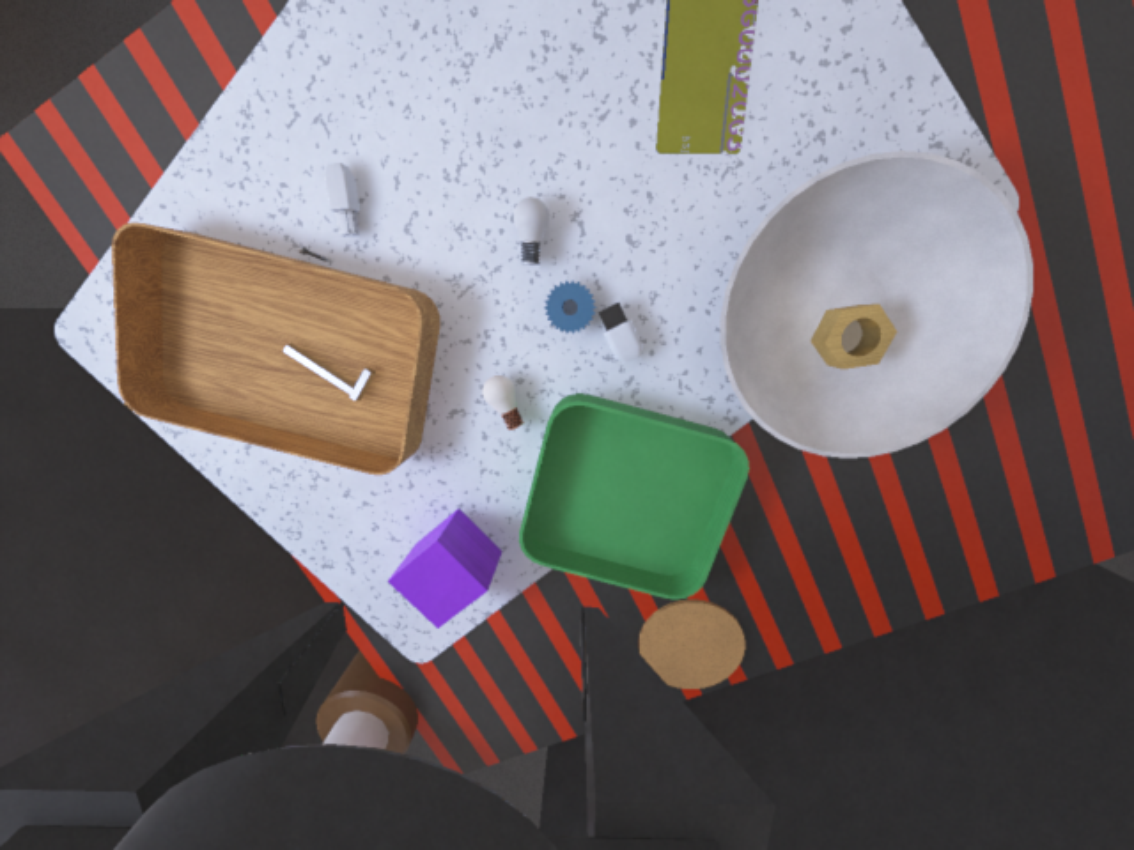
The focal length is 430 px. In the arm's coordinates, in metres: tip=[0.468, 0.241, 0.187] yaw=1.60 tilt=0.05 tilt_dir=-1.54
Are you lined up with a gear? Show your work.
Gear: pixel (560, 298)
Spot straight below the gripper: (535, 444)
Offset right in the image ≈ 0.019 m
Offset up in the image ≈ 0.109 m
Image right, in the arm's axes = (cos(yaw), sin(yaw)) = (cos(1.60), sin(1.60)) = (-0.029, 1.000)
Image up, in the arm's axes = (-sin(yaw), cos(yaw)) = (-1.000, -0.029)
Move = offset right × image right + offset up × image up = 0.019 × (-0.029, 1.000) + 0.109 × (-1.000, -0.029) = (-0.110, 0.016) m
New position = tip + move = (0.468, 0.241) + (-0.110, 0.016) = (0.358, 0.257) m
Length of the move = √((-0.110)² + 0.016²) = 0.111 m
Lined up (within 0.02 m)? 0.111 ≥ 0.02, so no
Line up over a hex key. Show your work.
Hex key: pixel (332, 376)
Spot straight below the gripper: (535, 444)
Offset right in the image ≈ -0.151 m
Offset up in the image ≈ 0.053 m
Image right, in the arm's axes = (cos(yaw), sin(yaw)) = (cos(1.60), sin(1.60)) = (-0.029, 1.000)
Image up, in the arm's axes = (-sin(yaw), cos(yaw)) = (-1.000, -0.029)
Move = offset right × image right + offset up × image up = -0.151 × (-0.029, 1.000) + 0.053 × (-1.000, -0.029) = (-0.049, -0.153) m
New position = tip + move = (0.468, 0.241) + (-0.049, -0.153) = (0.419, 0.088) m
Length of the move = √((-0.049)² + (-0.153)²) = 0.161 m
Lined up before the move (within 0.02 m)? 0.161 ≥ 0.02, so no
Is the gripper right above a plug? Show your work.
Plug: pixel (621, 333)
Spot straight below the gripper: (535, 444)
Offset right in the image ≈ 0.062 m
Offset up in the image ≈ 0.087 m
Image right, in the arm's axes = (cos(yaw), sin(yaw)) = (cos(1.60), sin(1.60)) = (-0.029, 1.000)
Image up, in the arm's axes = (-sin(yaw), cos(yaw)) = (-1.000, -0.029)
Move = offset right × image right + offset up × image up = 0.062 × (-0.029, 1.000) + 0.087 × (-1.000, -0.029) = (-0.089, 0.059) m
New position = tip + move = (0.468, 0.241) + (-0.089, 0.059) = (0.379, 0.300) m
Length of the move = √((-0.089)² + 0.059²) = 0.107 m
Lined up (within 0.02 m)? 0.107 ≥ 0.02, so no
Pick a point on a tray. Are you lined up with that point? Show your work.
Tray: pixel (631, 496)
Spot straight below the gripper: (535, 444)
Offset right in the image ≈ 0.076 m
Offset up in the image ≈ -0.039 m
Image right, in the arm's axes = (cos(yaw), sin(yaw)) = (cos(1.60), sin(1.60)) = (-0.029, 1.000)
Image up, in the arm's axes = (-sin(yaw), cos(yaw)) = (-1.000, -0.029)
Move = offset right × image right + offset up × image up = 0.076 × (-0.029, 1.000) + (-0.039) × (-1.000, -0.029) = (0.037, 0.077) m
New position = tip + move = (0.468, 0.241) + (0.037, 0.077) = (0.505, 0.318) m
Length of the move = √(0.037² + 0.077²) = 0.085 m
Lined up (within 0.02 m)? 0.085 ≥ 0.02, so no
